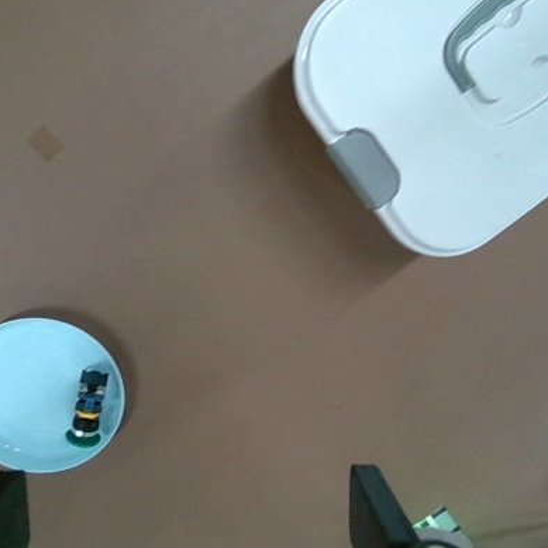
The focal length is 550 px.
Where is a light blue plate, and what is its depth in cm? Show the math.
Location: (14, 392)
Edge pixels: (38, 319), (38, 472)
Apparent size = 472 − 319 = 153 px
True size ≈ 18.0 cm
Depth = focal length × true size ÷ apparent size = 550 × 18.0 ÷ 153 = 64.7 cm
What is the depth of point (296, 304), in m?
0.617
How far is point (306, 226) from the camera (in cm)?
59.8
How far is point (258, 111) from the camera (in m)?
0.566
